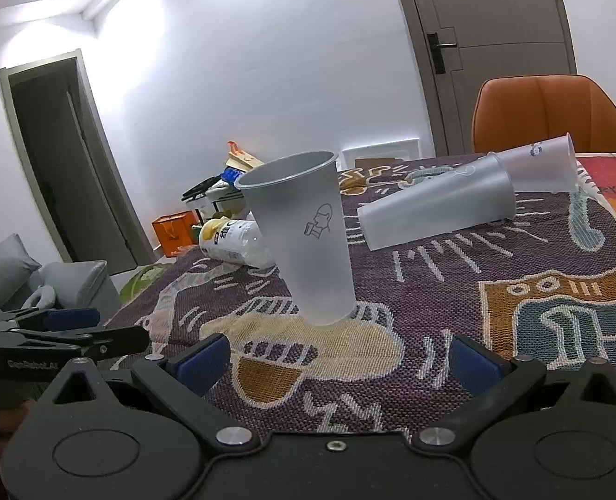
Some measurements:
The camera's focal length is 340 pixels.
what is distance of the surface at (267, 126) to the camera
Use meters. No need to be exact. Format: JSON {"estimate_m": 2.1}
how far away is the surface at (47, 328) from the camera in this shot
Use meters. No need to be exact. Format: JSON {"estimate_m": 0.2}
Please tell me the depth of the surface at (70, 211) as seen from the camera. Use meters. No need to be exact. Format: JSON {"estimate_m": 2.7}
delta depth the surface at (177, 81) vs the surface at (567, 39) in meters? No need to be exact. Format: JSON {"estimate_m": 1.0}
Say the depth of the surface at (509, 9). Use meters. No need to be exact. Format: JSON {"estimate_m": 1.2}
